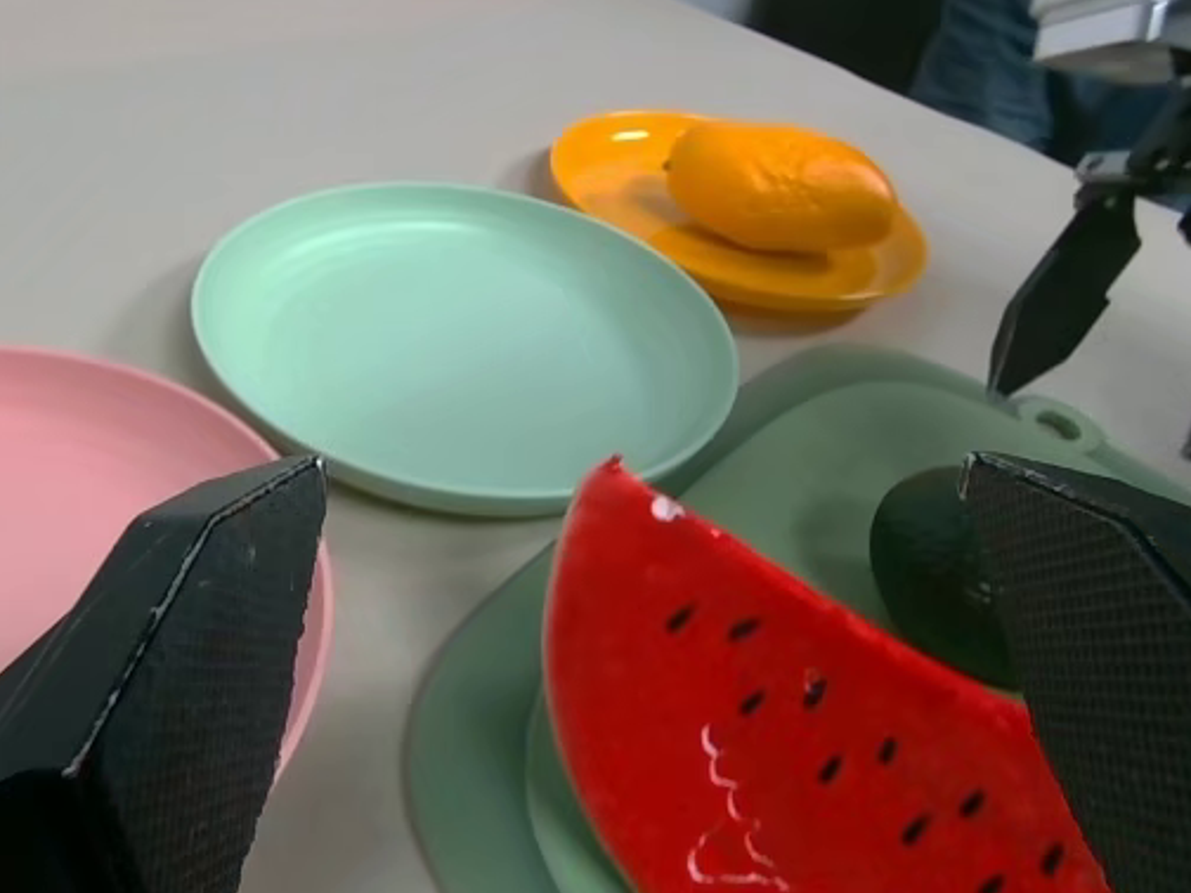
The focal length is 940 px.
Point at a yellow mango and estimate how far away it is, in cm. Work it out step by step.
Pixel: (783, 183)
Edge pixels: (663, 178), (898, 202)
Size in the image = √((898 - 663)² + (202 - 178)²) = 236 px
True size ≈ 11.0 cm
Distance = focal length · true size / size in the image = 940 · 11.0 / 236 = 43.8 cm
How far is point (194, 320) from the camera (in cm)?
29.1
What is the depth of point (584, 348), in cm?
35.3
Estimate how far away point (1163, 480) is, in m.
0.353
